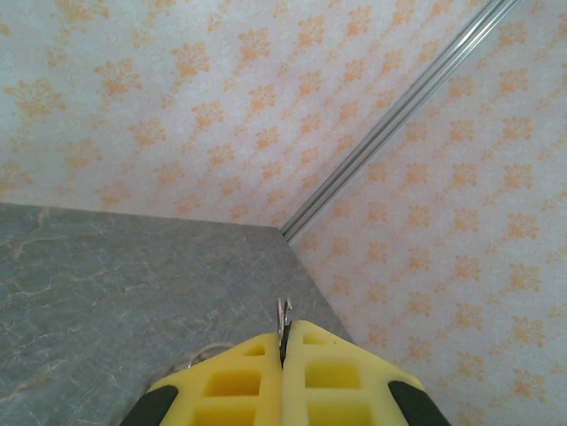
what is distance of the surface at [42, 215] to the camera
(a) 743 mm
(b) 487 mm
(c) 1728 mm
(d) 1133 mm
(b)
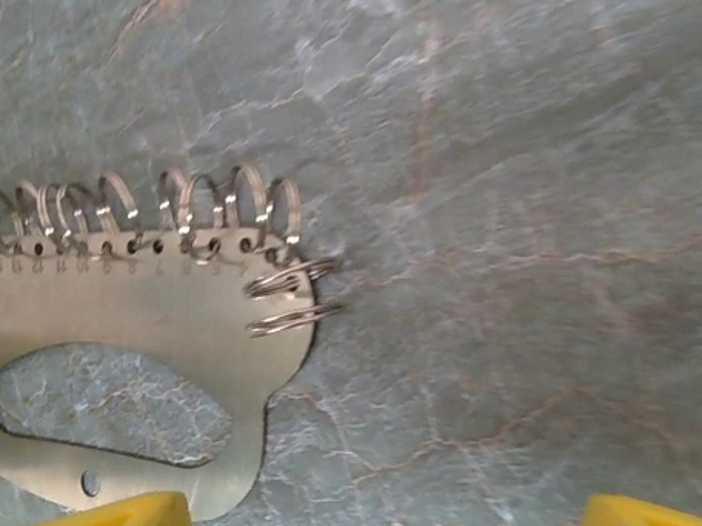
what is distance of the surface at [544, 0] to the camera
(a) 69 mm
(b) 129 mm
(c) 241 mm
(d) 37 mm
(b)
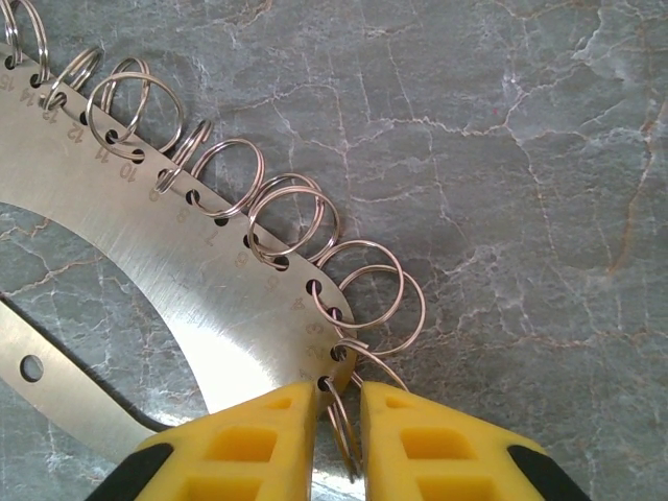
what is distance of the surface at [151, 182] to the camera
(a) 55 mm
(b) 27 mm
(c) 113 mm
(c)
